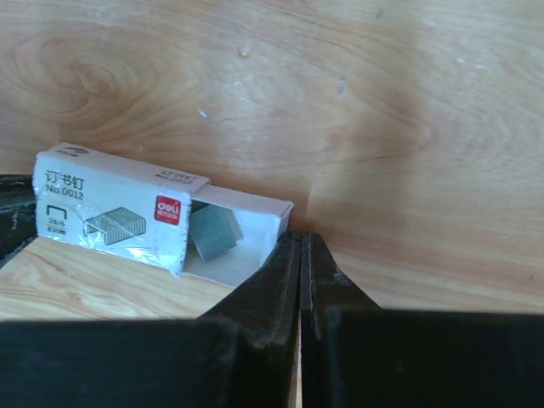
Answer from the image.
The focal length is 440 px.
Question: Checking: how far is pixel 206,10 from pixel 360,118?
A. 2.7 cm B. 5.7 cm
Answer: B

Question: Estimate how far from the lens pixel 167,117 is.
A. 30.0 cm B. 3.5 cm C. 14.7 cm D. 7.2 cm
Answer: C

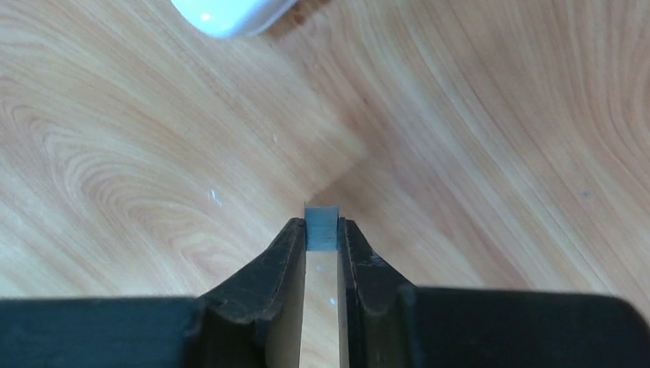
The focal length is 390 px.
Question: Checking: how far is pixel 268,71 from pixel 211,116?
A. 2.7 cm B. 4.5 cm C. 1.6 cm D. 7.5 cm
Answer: A

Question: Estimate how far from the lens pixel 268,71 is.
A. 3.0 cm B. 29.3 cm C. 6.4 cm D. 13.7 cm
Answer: D

